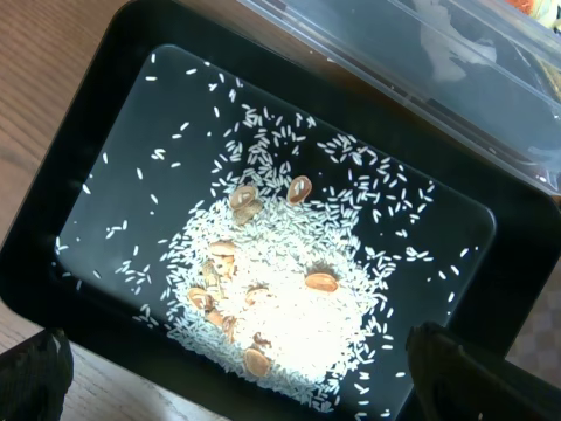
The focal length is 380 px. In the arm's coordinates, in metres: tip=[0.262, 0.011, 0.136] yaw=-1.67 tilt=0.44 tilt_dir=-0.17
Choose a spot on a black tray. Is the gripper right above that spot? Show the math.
Black tray: pixel (518, 212)
Spot straight below the gripper: (227, 260)
Offset right in the image ≈ 0.172 m
Offset up in the image ≈ 0.031 m
Image right, in the arm's axes = (cos(yaw), sin(yaw)) = (cos(-1.67), sin(-1.67)) = (-0.099, -0.995)
Image up, in the arm's axes = (-sin(yaw), cos(yaw)) = (0.995, -0.099)
Move = offset right × image right + offset up × image up = 0.172 × (-0.099, -0.995) + 0.031 × (0.995, -0.099) = (0.014, -0.174) m
Target = tip + move = (0.262, 0.011) + (0.014, -0.174) = (0.276, -0.163) m
Distance to move = √(0.014² + (-0.174)²) = 0.175 m
Lined up (within 0.02 m)? 0.175 ≥ 0.02, so no
